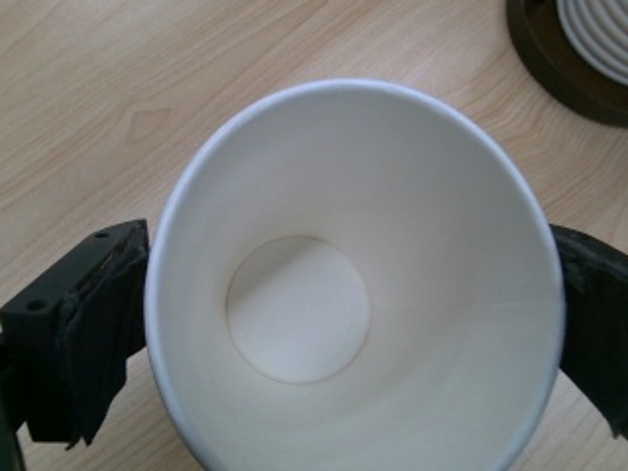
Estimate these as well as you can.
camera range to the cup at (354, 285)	146 millimeters
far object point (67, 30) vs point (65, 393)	point (67, 30)
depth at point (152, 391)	146 millimeters
